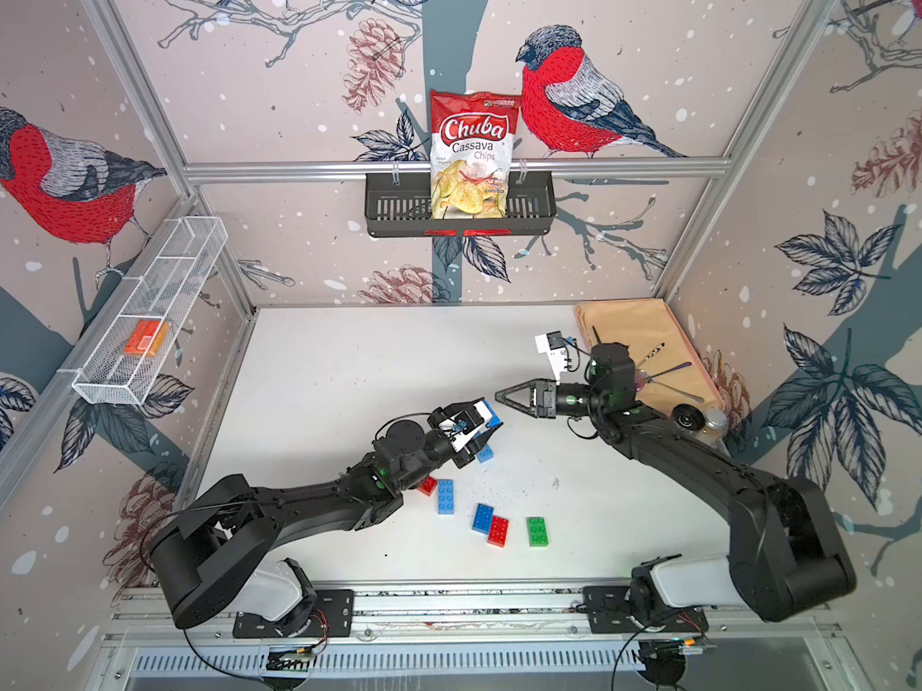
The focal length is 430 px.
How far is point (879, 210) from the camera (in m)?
0.649
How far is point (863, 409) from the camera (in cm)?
68.5
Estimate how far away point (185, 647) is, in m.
0.718
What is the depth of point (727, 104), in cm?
86.7
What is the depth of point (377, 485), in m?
0.643
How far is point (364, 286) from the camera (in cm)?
123.9
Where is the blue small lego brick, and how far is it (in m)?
(483, 514), 0.841 m
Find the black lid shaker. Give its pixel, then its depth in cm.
(686, 415), 86.8 cm
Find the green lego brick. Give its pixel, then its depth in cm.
(537, 536), 81.5 cm
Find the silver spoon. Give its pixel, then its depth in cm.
(643, 376), 105.6 cm
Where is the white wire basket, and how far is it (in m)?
(118, 357), 0.719 m
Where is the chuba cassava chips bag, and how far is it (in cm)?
(471, 134), 86.6 cm
